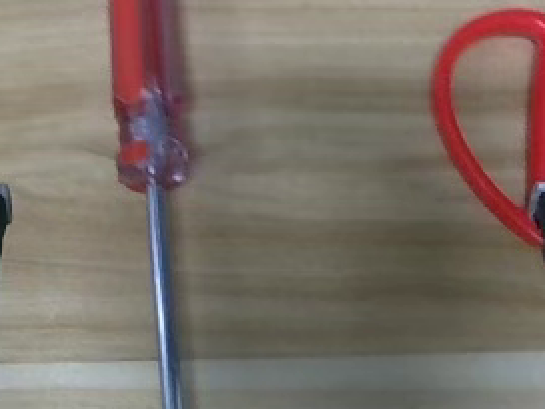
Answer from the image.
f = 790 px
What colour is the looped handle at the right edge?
Red
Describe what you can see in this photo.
A screwdriver with a red and clear handle and a metal shaft lies on a light wood-grain surface, with its handle towards the top. A red looped handle is partly visible at the right edge, and a pale strip runs across the bottom. Small dark parts, probably the gripper's, show at the left and right edges.
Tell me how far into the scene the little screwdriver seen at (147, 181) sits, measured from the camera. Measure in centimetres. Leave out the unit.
23.2
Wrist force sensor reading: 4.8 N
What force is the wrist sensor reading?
The wrist force sensor reads 4.8 N.
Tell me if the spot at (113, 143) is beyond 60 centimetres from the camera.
no
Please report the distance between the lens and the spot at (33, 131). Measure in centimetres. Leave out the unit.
23.9
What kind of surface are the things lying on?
A light wood-grain surface
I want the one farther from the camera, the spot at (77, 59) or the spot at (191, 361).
spot at (77, 59)
